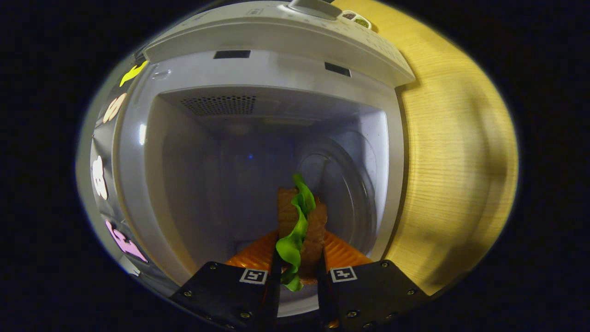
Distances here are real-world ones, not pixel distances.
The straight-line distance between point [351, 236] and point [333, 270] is 114 millimeters.
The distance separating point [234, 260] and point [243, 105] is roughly 125 millimeters.
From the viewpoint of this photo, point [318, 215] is 107 millimeters away.
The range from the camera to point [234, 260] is 73 millimeters.
